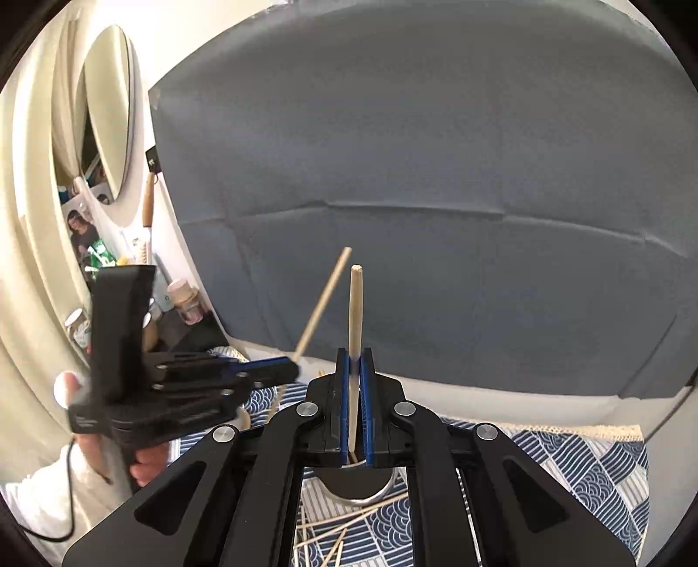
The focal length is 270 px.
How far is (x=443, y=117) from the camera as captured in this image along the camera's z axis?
0.217 m

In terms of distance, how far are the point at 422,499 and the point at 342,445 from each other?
0.030 meters

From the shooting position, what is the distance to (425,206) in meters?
0.280

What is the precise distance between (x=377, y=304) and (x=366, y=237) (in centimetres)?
10.4

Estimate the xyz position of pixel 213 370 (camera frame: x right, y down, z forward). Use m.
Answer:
(-0.106, 0.063, 0.187)

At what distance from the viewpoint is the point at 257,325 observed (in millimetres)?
548

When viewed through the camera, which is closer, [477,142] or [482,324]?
[477,142]

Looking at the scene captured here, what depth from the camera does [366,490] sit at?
0.291m

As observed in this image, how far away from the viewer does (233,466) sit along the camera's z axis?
0.054 m

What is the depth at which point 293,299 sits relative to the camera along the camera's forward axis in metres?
0.452

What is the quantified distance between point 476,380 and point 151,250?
0.663m

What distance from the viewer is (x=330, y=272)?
38.7cm

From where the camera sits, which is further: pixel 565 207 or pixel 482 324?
pixel 482 324

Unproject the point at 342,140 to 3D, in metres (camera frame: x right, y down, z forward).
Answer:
(-0.006, -0.171, 0.272)

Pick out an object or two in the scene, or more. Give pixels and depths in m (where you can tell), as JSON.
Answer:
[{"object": "round metal holder cup", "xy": [362, 491], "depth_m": 0.291}, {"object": "blue patterned tablecloth", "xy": [567, 462]}, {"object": "thin loose sticks", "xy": [346, 525]}]

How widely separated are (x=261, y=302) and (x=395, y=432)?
0.460m

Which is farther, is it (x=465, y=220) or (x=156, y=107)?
(x=156, y=107)

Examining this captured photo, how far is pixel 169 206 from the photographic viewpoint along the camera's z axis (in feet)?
1.525
